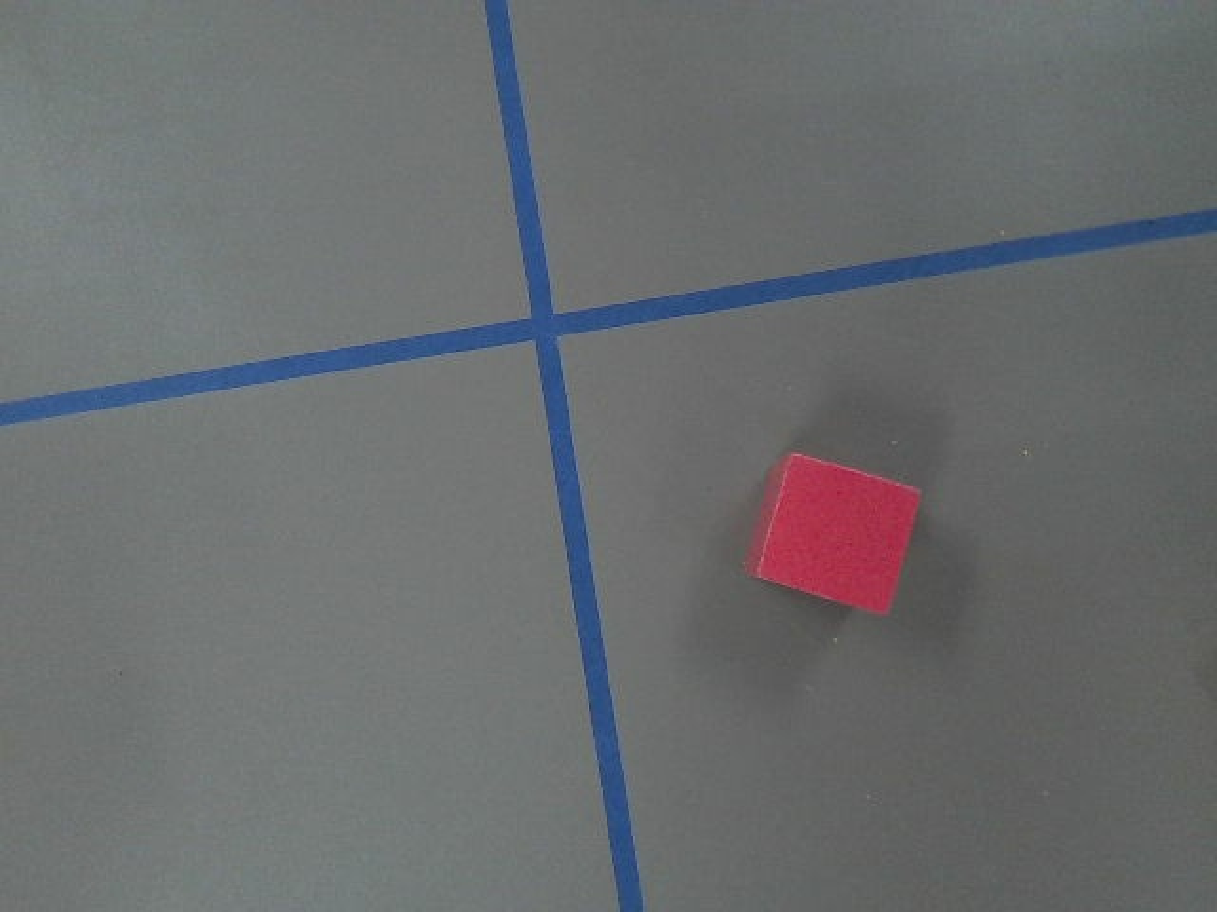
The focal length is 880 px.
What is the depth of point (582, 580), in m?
0.386
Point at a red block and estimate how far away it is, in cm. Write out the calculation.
Pixel: (833, 527)
Endpoints: (815, 594), (850, 469)
Apparent size = sqrt((850 - 815)^2 + (594 - 469)^2) = 130 px
Physical size ≈ 4.9 cm
Distance = focal length * physical size / apparent size = 880 * 4.9 / 130 = 33.2 cm
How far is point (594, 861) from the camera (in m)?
0.379
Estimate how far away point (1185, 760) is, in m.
0.371
